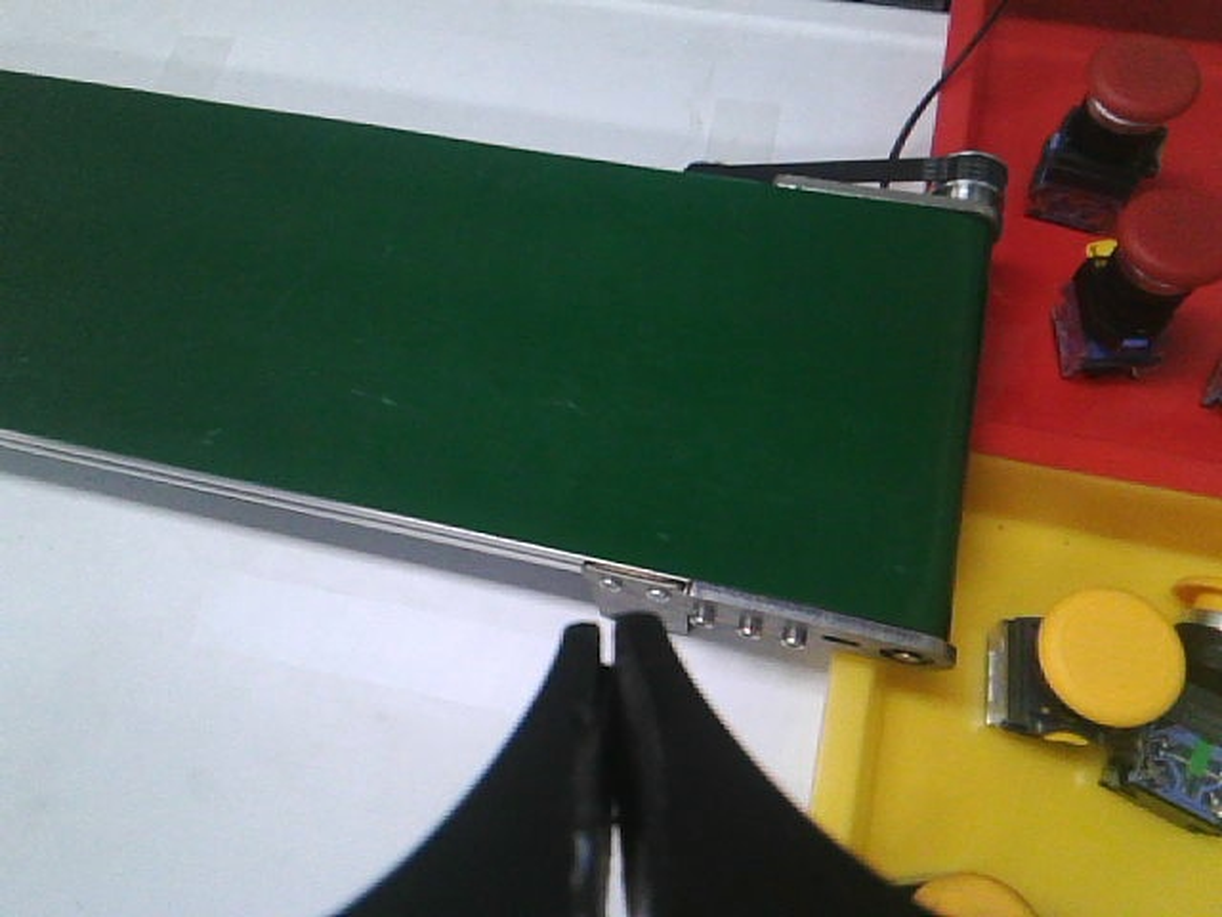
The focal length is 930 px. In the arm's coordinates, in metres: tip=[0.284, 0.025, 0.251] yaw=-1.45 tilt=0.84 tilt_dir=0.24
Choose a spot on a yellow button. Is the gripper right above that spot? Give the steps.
Yellow button: at (1110, 650)
Going straight down, the gripper lands at: (701, 814)
Offset right in the image ≈ 0.114 m
Offset up in the image ≈ 0.037 m
Image right, in the arm's axes = (cos(yaw), sin(yaw)) = (cos(-1.45), sin(-1.45)) = (0.121, -0.993)
Image up, in the arm's axes = (-sin(yaw), cos(yaw)) = (0.993, 0.121)
Move = offset right × image right + offset up × image up = 0.114 × (0.121, -0.993) + 0.037 × (0.993, 0.121) = (0.051, -0.109) m
Goal = tip + move = (0.284, 0.025) + (0.051, -0.109) = (0.335, -0.084) m
Length of the move = √(0.051² + (-0.109)²) = 0.120 m
Lined up (within 0.02 m)? 0.120 ≥ 0.02, so no
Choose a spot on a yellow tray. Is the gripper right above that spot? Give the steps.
Yellow tray: at (927, 791)
Going straight down, the gripper lands at: (701, 814)
Offset right in the image ≈ 0.073 m
Offset up in the image ≈ 0.011 m
Image right, in the arm's axes = (cos(yaw), sin(yaw)) = (cos(-1.45), sin(-1.45)) = (0.121, -0.993)
Image up, in the arm's axes = (-sin(yaw), cos(yaw)) = (0.993, 0.121)
Move = offset right × image right + offset up × image up = 0.073 × (0.121, -0.993) + 0.011 × (0.993, 0.121) = (0.020, -0.071) m
Goal = tip + move = (0.284, 0.025) + (0.020, -0.071) = (0.304, -0.046) m
Length of the move = √(0.020² + (-0.071)²) = 0.074 m
Lined up (within 0.02 m)? 0.074 ≥ 0.02, so no
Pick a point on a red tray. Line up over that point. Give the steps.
Red tray: at (1148, 430)
Going straight down, the gripper lands at: (701, 814)
Offset right in the image ≈ 0.176 m
Offset up in the image ≈ 0.137 m
Image right, in the arm's axes = (cos(yaw), sin(yaw)) = (cos(-1.45), sin(-1.45)) = (0.121, -0.993)
Image up, in the arm's axes = (-sin(yaw), cos(yaw)) = (0.993, 0.121)
Move = offset right × image right + offset up × image up = 0.176 × (0.121, -0.993) + 0.137 × (0.993, 0.121) = (0.157, -0.158) m
Goal = tip + move = (0.284, 0.025) + (0.157, -0.158) = (0.441, -0.133) m
Length of the move = √(0.157² + (-0.158)²) = 0.223 m
Lined up before moving (within 0.02 m)? 0.223 ≥ 0.02, so no
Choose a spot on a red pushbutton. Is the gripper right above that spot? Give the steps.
Red pushbutton: at (1169, 230)
Going straight down, the gripper lands at: (701, 814)
Offset right in the image ≈ 0.162 m
Offset up in the image ≈ 0.168 m
Image right, in the arm's axes = (cos(yaw), sin(yaw)) = (cos(-1.45), sin(-1.45)) = (0.121, -0.993)
Image up, in the arm's axes = (-sin(yaw), cos(yaw)) = (0.993, 0.121)
Move = offset right × image right + offset up × image up = 0.162 × (0.121, -0.993) + 0.168 × (0.993, 0.121) = (0.186, -0.141) m
Goal = tip + move = (0.284, 0.025) + (0.186, -0.141) = (0.470, -0.116) m
Length of the move = √(0.186² + (-0.141)²) = 0.233 m
Lined up (within 0.02 m)? 0.233 ≥ 0.02, so no
